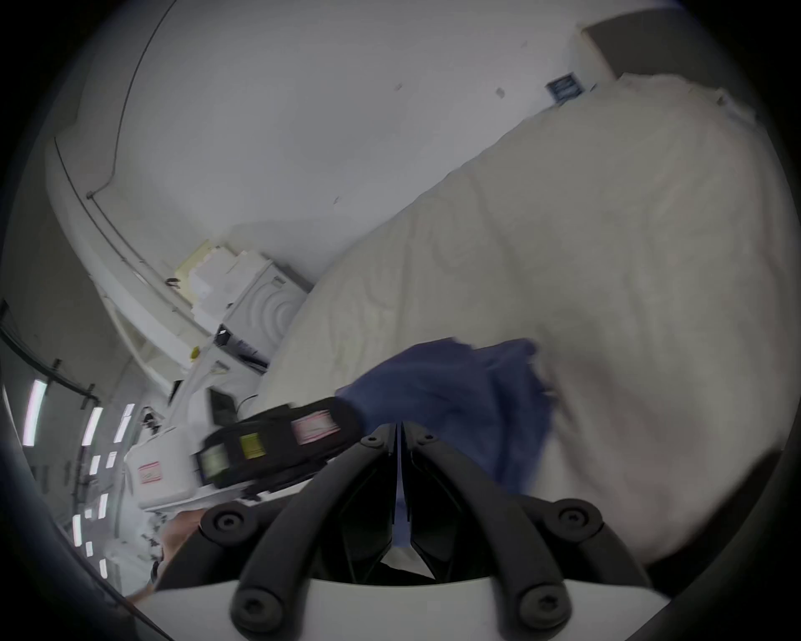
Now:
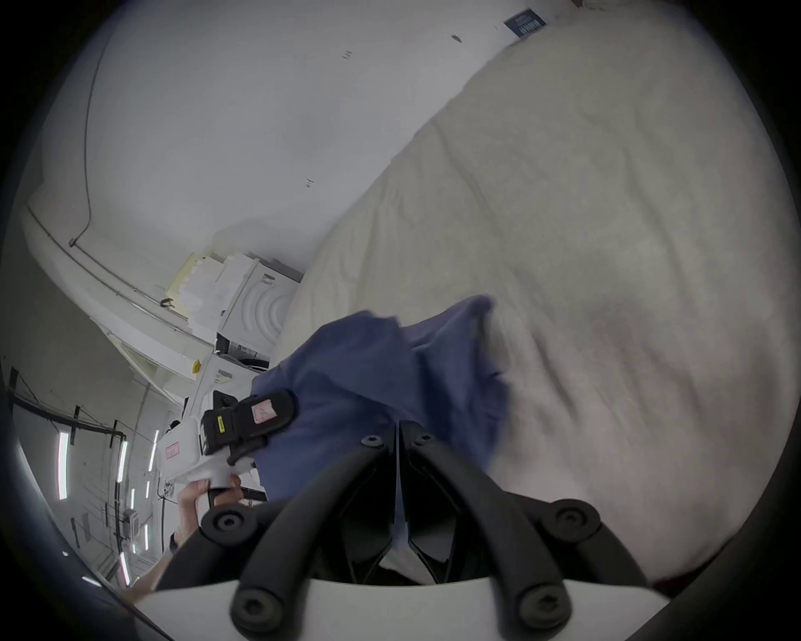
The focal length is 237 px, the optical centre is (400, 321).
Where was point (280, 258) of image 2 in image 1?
[293, 264]
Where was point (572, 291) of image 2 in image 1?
[574, 347]
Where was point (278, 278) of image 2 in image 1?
[288, 283]
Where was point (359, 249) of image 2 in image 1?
[389, 277]
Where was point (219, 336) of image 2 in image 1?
[223, 327]
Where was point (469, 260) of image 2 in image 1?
[501, 312]
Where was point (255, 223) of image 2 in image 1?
[276, 226]
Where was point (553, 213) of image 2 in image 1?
[569, 289]
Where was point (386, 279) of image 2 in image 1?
[422, 312]
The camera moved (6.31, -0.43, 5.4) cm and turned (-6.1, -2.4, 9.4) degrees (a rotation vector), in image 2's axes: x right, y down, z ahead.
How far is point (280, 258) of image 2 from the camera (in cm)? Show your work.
Match in image 1: (293, 264)
Lens distortion: too large to triangulate
Depth by eye ~ 145.5 cm
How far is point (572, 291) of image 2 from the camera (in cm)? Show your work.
Match in image 1: (574, 347)
Lens distortion: too large to triangulate
Depth by eye ~ 11.4 cm
